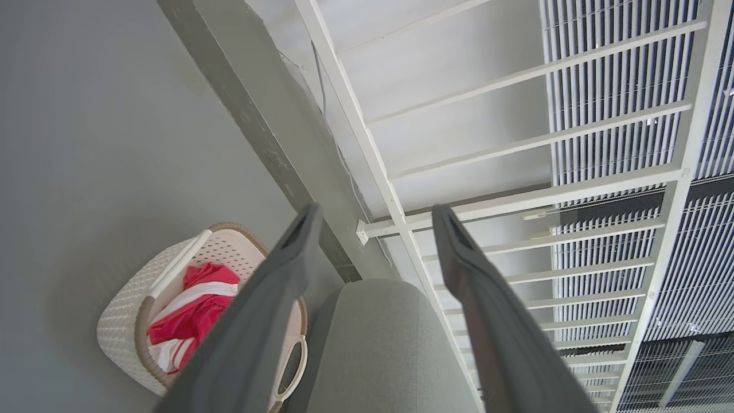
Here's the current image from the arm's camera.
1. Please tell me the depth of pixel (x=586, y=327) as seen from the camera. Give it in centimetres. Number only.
114.3
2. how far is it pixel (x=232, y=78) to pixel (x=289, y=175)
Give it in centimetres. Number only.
26.2
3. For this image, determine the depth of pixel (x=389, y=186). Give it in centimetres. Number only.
87.8
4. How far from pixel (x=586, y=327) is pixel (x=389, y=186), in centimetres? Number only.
106.7
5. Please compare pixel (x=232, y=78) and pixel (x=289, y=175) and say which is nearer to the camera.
pixel (x=232, y=78)
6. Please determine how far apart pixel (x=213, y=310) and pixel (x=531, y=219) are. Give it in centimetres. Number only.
106.7
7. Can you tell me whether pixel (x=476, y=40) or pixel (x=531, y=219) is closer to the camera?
pixel (x=476, y=40)
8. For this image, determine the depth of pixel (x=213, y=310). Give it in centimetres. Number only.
43.6
